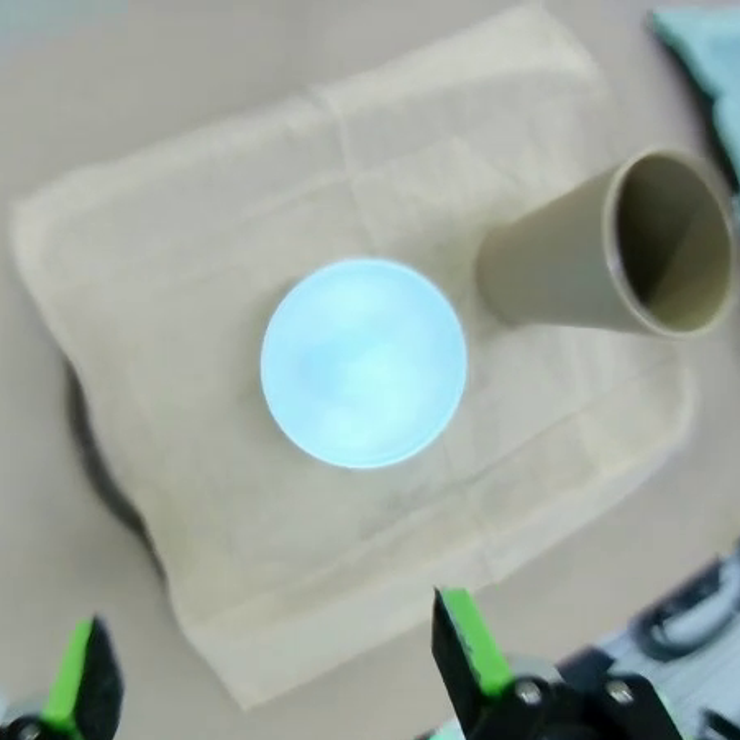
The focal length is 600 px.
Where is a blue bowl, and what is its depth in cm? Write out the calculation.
Pixel: (363, 363)
Edge pixels: (363, 258), (363, 468)
Size in the image = 468 - 258 = 210 px
True size ~ 11.5 cm
Depth = focal length * true size / size in the image = 600 * 11.5 / 210 = 32.9 cm
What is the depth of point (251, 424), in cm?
36.5
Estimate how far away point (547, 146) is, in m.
0.37
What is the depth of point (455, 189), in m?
0.37
